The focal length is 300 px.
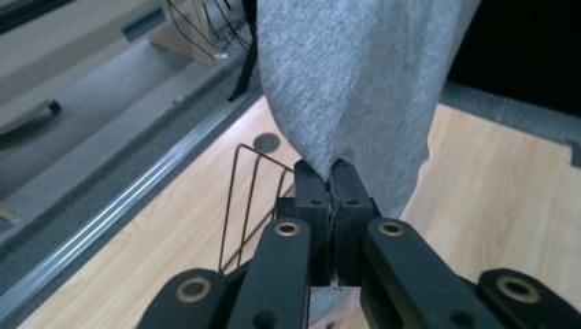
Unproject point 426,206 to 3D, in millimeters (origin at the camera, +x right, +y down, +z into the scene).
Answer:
(197, 61, 431)

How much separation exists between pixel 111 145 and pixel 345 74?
1532 mm

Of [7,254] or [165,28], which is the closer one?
[7,254]

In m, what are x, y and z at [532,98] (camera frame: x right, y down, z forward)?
(1.032, -0.285, 1.261)

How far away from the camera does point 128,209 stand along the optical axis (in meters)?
1.178

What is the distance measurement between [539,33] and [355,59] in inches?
55.00

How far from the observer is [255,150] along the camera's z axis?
525 millimetres

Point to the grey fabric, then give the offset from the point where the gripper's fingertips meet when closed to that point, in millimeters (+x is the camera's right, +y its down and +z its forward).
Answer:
(355, 82), offset (10, -32, -24)

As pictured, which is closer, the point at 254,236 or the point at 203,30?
the point at 254,236

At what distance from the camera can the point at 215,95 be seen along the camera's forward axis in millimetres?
1533

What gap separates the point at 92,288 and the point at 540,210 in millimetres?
632

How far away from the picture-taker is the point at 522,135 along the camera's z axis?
50.0 centimetres

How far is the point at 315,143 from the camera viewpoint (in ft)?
0.307

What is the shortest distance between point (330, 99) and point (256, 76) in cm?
160.4

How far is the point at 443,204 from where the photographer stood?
0.431 metres

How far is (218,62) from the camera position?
169.8 cm

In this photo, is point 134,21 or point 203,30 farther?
point 203,30

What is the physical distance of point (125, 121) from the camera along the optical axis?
1.456 meters
